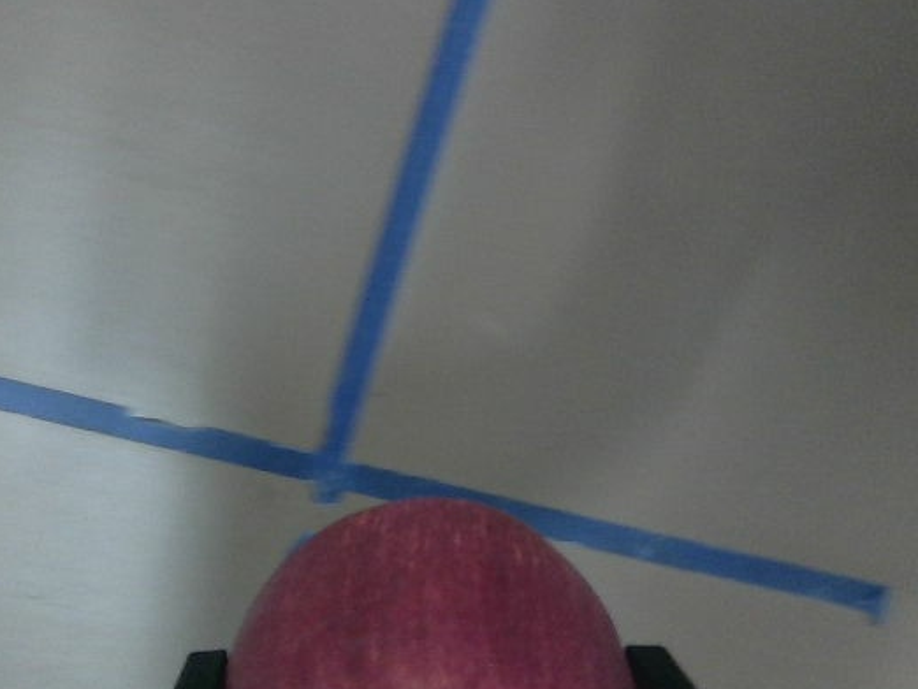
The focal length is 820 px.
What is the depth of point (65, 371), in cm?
25.9
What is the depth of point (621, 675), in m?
0.14
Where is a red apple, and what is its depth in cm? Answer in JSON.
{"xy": [428, 658], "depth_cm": 12.5}
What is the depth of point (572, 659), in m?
0.13
